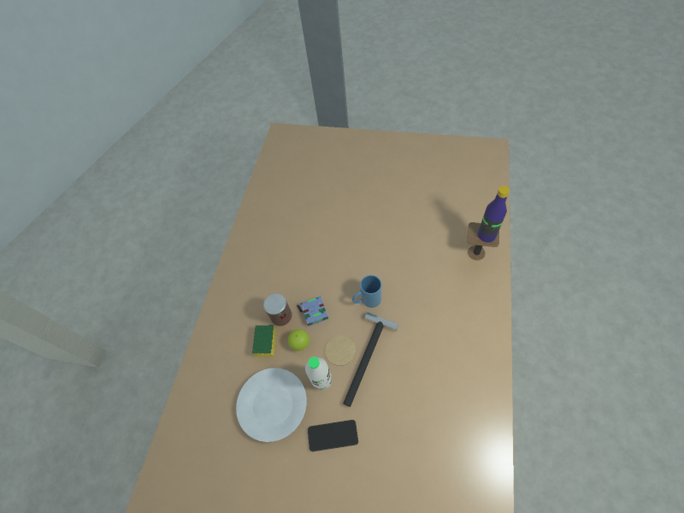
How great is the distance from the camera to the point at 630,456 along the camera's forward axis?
6.485ft

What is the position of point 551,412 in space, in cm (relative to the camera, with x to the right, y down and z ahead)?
(103.9, 77.2, 209.9)

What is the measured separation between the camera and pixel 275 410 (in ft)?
4.220

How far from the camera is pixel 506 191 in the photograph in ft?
3.927

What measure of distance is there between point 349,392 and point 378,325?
233 millimetres

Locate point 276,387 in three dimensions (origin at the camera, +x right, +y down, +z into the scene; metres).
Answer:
(-0.204, 0.409, 1.322)

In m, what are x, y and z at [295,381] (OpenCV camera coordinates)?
(-0.144, 0.388, 1.312)

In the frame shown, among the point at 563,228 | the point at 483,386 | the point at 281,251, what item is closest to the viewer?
the point at 483,386

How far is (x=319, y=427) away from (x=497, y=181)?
1.124m

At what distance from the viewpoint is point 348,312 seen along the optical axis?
1435 mm

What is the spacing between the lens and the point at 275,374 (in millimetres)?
1331

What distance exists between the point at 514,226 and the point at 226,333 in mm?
1973

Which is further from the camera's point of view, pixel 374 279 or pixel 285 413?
pixel 374 279

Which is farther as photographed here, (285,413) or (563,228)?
(563,228)

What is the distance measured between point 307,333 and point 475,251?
649 millimetres

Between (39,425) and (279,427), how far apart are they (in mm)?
1800

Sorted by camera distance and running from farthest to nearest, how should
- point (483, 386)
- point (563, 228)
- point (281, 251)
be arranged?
1. point (563, 228)
2. point (281, 251)
3. point (483, 386)

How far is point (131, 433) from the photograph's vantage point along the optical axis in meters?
2.211

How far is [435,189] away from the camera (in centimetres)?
167.1

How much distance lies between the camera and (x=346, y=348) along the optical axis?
1.367m

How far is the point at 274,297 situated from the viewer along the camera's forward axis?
1.364 metres

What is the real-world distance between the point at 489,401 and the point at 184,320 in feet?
6.127
